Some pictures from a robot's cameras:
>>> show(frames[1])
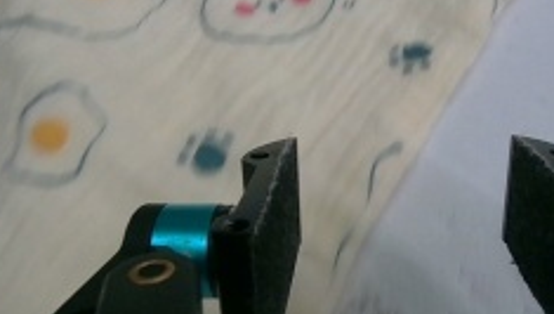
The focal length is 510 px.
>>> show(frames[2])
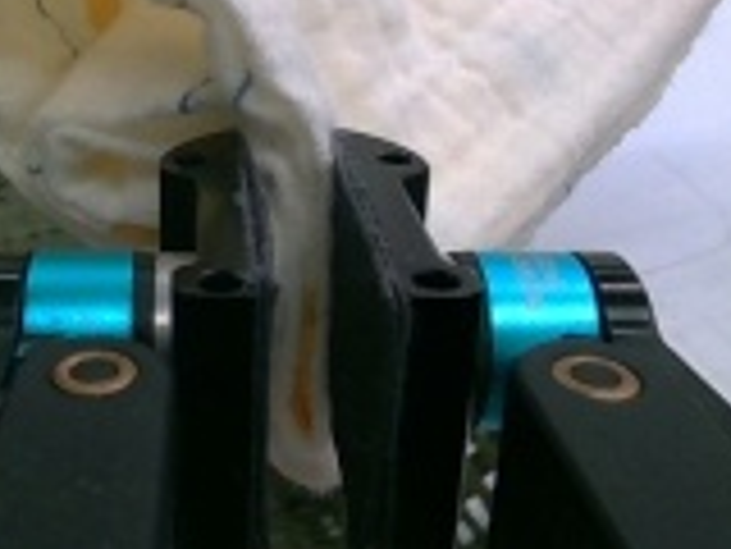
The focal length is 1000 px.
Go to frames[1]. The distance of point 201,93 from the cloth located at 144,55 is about 3 cm.
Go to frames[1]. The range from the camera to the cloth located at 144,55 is 19 cm.
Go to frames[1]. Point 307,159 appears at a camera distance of 15 cm.
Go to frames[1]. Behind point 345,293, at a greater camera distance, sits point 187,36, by 6 cm.
